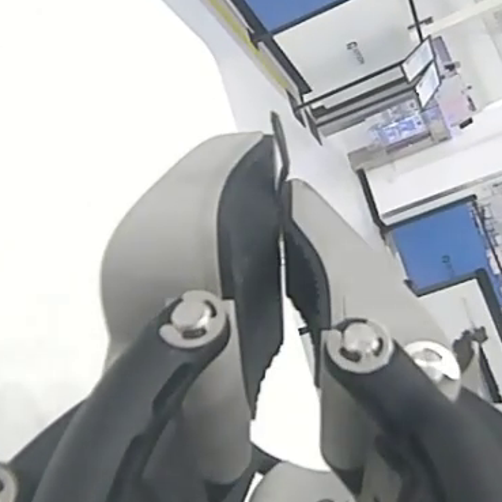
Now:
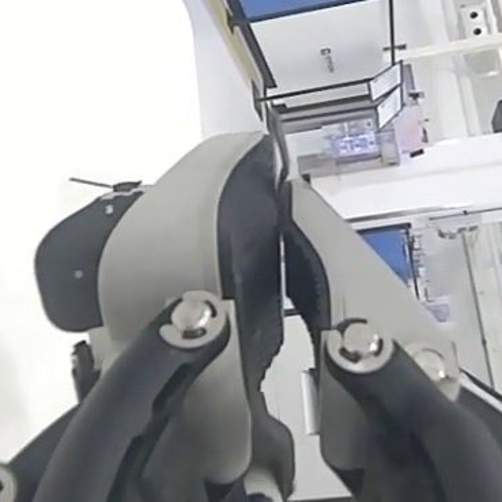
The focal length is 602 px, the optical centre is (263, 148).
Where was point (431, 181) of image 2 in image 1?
[487, 148]
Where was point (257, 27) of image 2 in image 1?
[281, 38]
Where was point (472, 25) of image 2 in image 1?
out of view
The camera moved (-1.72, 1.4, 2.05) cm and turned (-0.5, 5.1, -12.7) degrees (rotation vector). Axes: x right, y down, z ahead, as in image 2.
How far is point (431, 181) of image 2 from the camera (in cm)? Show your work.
Same point in image 1: (487, 148)
Lens distortion: small
Corrected for the turn = (487, 148) rotated by (0.5, -5.1, 12.7) degrees = (423, 185)
Shift in x = 423 - 431 = -8 px, too small to triangulate
Depth ≈ 300.2 cm
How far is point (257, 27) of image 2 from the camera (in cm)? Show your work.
Same point in image 1: (281, 38)
Lens distortion: small
Corrected for the turn = (281, 38) rotated by (0.5, -5.1, 12.7) degrees = (252, 33)
Shift in y = 33 - 27 = 6 px, too small to triangulate
Depth ≈ 312.4 cm
